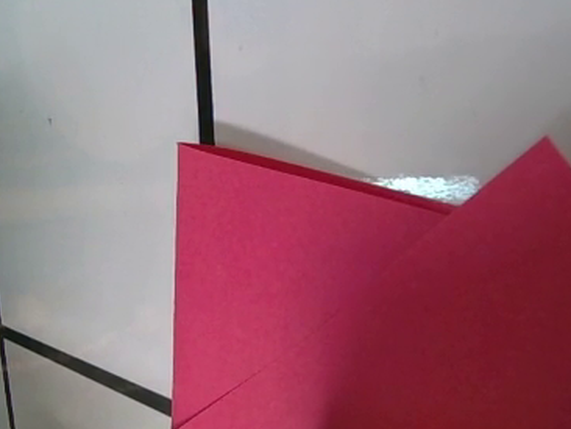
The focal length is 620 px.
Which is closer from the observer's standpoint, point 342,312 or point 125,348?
point 342,312

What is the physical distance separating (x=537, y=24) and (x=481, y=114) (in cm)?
1.1

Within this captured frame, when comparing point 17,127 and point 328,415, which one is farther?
point 17,127

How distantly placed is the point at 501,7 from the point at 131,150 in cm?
7.5

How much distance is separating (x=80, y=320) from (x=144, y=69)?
63 mm

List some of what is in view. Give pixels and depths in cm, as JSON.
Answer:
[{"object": "paper sheet", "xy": [275, 289], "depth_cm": 9.0}]

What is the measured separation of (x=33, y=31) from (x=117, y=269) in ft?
0.19

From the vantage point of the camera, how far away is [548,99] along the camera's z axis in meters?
0.06

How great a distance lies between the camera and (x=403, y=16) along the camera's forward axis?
76 millimetres

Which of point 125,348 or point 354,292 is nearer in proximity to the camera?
point 354,292

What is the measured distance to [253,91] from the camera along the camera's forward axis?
0.10 metres

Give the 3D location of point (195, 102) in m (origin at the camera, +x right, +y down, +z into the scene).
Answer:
(-0.015, -0.018, 0.104)

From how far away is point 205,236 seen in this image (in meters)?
0.10

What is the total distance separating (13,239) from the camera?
16.3cm

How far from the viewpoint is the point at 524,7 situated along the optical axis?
6.5cm

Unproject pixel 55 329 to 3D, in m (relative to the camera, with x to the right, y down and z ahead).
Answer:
(-0.057, 0.029, 0.153)

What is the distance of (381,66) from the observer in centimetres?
7.8

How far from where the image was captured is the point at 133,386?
130 millimetres
